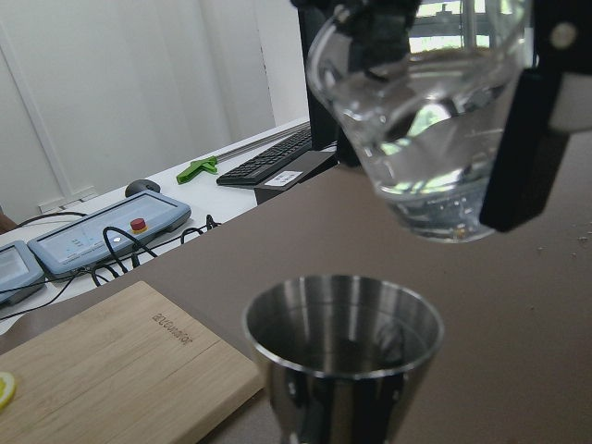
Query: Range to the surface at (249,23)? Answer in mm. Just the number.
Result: 2119
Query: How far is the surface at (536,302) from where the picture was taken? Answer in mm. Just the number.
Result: 411
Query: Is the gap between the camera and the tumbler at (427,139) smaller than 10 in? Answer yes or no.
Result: Yes.
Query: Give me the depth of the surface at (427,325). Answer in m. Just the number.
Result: 0.111
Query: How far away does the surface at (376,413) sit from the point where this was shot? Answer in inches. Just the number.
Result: 4.5
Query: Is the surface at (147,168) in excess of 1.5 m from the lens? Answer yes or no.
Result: Yes.
